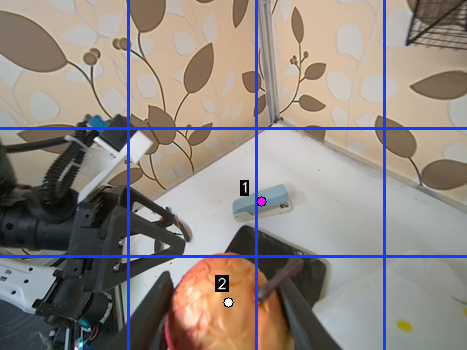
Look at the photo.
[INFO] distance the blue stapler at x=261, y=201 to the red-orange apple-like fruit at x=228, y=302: 0.423 meters.
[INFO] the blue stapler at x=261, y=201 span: 0.143 meters.
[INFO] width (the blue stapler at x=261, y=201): 0.069 meters.
